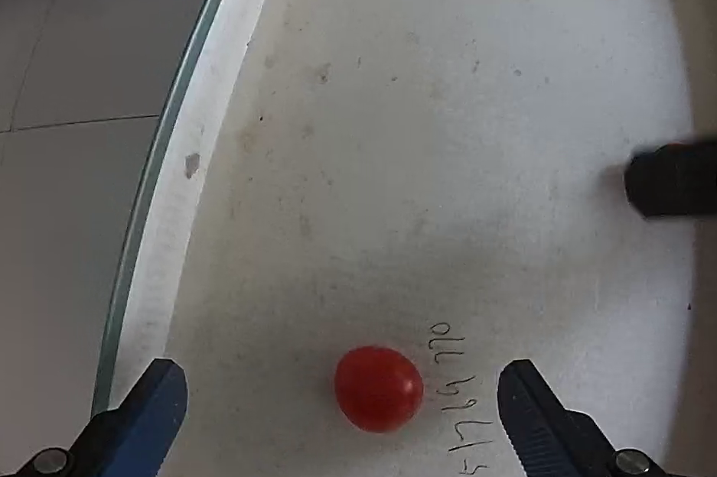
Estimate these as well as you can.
Between the red cherry tomato located at x=376, y=384 and the white tray, the more distant from the lens is the white tray.
Side to side, the width of the red cherry tomato located at x=376, y=384 is about 2 centimetres.
Straight-line distance, the white tray located at x=444, y=28 to the red cherry tomato located at x=376, y=384: 12 centimetres.
